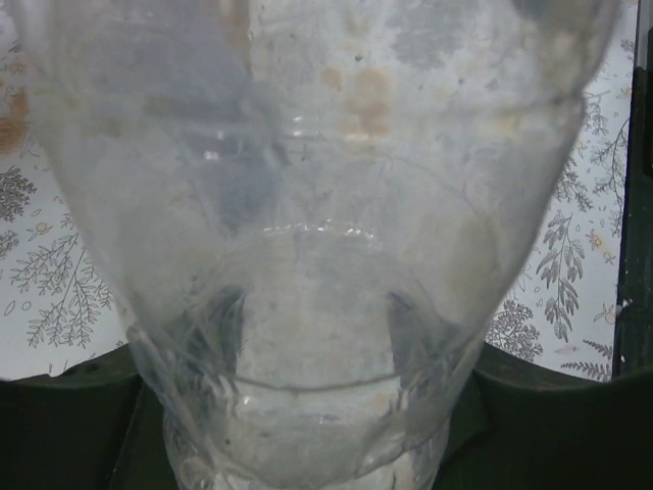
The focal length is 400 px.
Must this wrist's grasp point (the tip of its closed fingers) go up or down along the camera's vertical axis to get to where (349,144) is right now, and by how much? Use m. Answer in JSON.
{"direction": "up", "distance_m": 0.109}

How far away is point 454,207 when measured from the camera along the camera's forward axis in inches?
13.10

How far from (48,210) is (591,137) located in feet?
1.549

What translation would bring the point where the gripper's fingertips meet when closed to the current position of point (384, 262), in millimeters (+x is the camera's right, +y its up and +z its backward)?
(53, 7, -166)

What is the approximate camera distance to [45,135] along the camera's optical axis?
13.63 inches

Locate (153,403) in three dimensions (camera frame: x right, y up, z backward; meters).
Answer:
(-0.030, -0.029, -0.073)

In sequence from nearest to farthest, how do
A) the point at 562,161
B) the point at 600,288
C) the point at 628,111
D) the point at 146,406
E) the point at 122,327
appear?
the point at 146,406 → the point at 122,327 → the point at 600,288 → the point at 562,161 → the point at 628,111

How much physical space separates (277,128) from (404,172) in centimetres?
11.8

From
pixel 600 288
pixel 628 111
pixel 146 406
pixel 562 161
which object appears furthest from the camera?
pixel 628 111

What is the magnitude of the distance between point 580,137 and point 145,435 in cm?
42.1

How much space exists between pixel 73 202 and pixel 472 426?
35.0 cm

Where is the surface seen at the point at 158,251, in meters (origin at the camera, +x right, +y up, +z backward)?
(-0.124, -0.002, -0.311)

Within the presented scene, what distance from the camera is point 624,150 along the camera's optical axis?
1.180 feet

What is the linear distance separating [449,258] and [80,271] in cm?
28.2

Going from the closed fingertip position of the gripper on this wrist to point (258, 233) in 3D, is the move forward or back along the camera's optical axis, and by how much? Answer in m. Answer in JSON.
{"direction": "forward", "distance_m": 0.171}

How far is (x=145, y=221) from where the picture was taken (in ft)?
1.038

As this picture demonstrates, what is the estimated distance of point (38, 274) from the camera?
29.3cm

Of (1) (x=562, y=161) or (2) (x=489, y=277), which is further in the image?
(1) (x=562, y=161)

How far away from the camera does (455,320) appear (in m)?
0.298

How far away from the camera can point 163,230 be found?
0.314 metres

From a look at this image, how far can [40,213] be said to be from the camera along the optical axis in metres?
0.311

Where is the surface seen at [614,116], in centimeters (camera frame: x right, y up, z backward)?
(28.0, 12.4, -37.4)

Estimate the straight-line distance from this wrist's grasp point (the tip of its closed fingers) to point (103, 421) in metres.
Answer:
0.098

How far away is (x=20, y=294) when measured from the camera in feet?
0.942

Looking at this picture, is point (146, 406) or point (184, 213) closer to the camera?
point (146, 406)

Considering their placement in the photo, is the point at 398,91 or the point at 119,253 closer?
the point at 119,253

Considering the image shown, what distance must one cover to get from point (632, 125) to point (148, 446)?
0.467 meters
